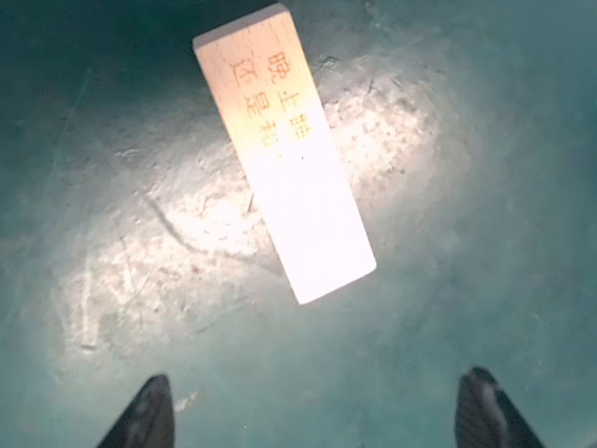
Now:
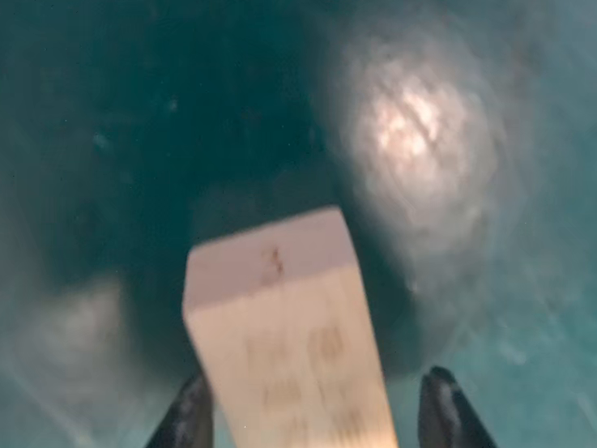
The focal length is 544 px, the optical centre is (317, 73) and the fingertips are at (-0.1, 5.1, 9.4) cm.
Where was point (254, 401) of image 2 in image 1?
[241, 99]
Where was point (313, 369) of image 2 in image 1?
[273, 84]
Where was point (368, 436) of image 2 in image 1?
[313, 132]
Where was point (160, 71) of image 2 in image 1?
out of view
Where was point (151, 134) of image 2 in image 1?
out of view
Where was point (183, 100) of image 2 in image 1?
out of view
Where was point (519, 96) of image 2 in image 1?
out of view
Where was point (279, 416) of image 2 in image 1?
[258, 118]
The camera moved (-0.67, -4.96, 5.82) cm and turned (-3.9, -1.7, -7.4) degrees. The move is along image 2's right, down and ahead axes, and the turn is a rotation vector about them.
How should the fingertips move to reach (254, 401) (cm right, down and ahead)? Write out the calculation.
Same point in image 1: (241, 99)
Lens distortion: small
Without the rotation = (241, 99) rotated by (3.9, 1.7, 7.4) degrees = (257, 53)
Parallax in y = 53 − 401 = -348 px
Pixels from centre = 53 − 73 = -20 px
Depth = (focal length × move down − pixels from centre × move ahead) / parallax = (544 × (-4.96) − (-20) × 5.82) / (-348) = (-2698.24 − (-116.4)) / (-348) = -2581.84 / (-348) = 7.4 cm
Right of the camera ≈ -0.9 cm
Down from the camera ≈ 4.2 cm
From the fingertips = (right, down, depth) − fingertips = (-0.9, 4.2, 7.4) − (-0.1, 5.1, 9.4) = (-0.8, -0.9, -2.0) cm
Between the fingers? maybe
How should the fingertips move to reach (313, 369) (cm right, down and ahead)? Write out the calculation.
Same point in image 1: (273, 84)
Lens distortion: small
Without the rotation = (273, 84) rotated by (3.9, 1.7, 7.4) degrees = (290, 42)
Parallax in y = 42 − 369 = -327 px
Pixels from centre = 42 − 73 = -31 px
Depth = (focal length × move down − pixels from centre × move ahead) / parallax = (544 × (-4.96) − (-31) × 5.82) / (-327) = (-2698.24 − (-180.42)) / (-327) = -2517.82 / (-327) = 7.7 cm
Right of the camera ≈ -0.1 cm
Down from the camera ≈ 3.9 cm
From the fingertips = (right, down, depth) − fingertips = (-0.1, 3.9, 7.7) − (-0.1, 5.1, 9.4) = (0.0, -1.2, -1.7) cm
Between the fingers? no
